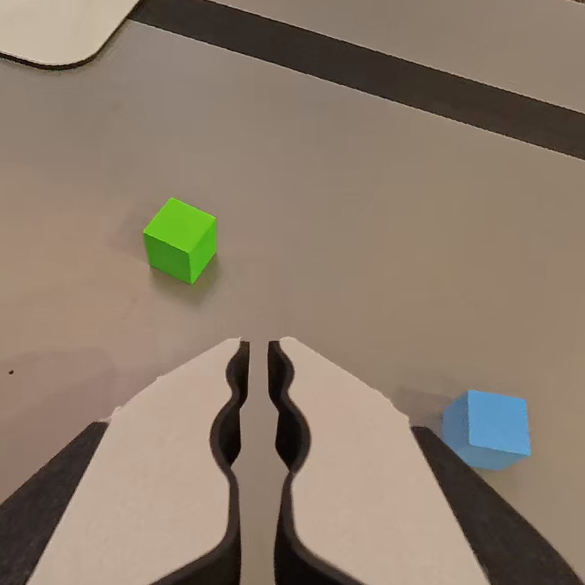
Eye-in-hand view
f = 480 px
Q: I'd like the distance from the camera to the point at (148, 361).
(A) 46 cm
(B) 22 cm
(C) 10 cm
(D) 98 cm
A: B
Q: From the camera, how far is the point at (36, 79)?
(A) 19 cm
(B) 32 cm
A: B
Q: what is distance of the point at (208, 453) to the camera
(A) 20 cm
(B) 8 cm
(C) 13 cm
(D) 5 cm
A: B
Q: whats closer to the camera the point at (90, 550) or the point at (103, 322)
(A) the point at (103, 322)
(B) the point at (90, 550)
A: B
Q: Find the distance between the point at (220, 355) and the camera.
(A) 2 cm
(B) 6 cm
(C) 11 cm
(D) 3 cm
A: C
